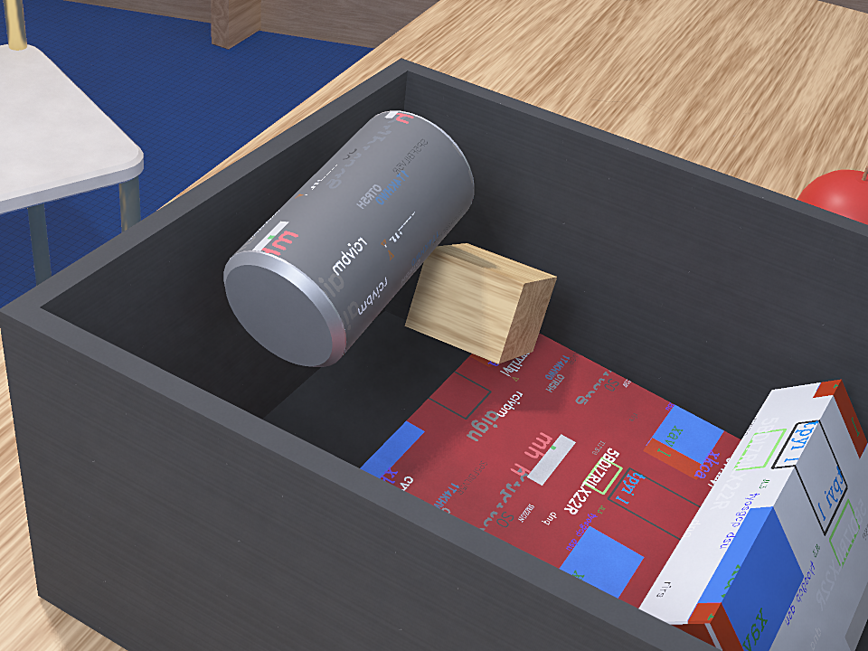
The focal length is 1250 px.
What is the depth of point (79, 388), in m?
0.487
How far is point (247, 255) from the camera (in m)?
0.541
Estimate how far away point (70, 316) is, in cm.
51.4
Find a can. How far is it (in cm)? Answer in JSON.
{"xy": [349, 239], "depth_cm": 54.7}
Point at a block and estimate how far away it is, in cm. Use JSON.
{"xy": [480, 302], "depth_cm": 61.3}
